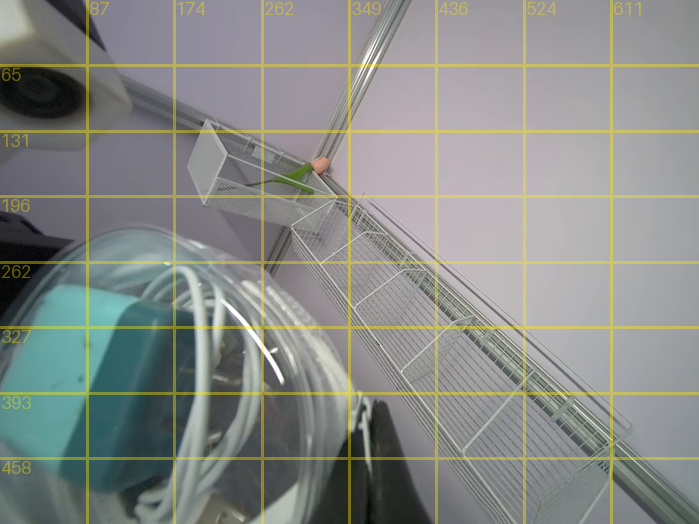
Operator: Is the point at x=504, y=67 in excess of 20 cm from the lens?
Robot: Yes
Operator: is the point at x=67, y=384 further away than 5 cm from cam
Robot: Yes
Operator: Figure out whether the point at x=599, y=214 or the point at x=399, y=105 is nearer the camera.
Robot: The point at x=599, y=214
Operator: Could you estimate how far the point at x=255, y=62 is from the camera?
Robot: 58.8 cm
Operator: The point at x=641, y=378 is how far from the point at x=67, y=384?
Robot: 50.4 cm
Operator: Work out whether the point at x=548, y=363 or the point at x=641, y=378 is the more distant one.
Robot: The point at x=548, y=363
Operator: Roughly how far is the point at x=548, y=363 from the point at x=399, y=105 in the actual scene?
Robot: 54.5 cm
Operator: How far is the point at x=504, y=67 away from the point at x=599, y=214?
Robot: 28.9 cm
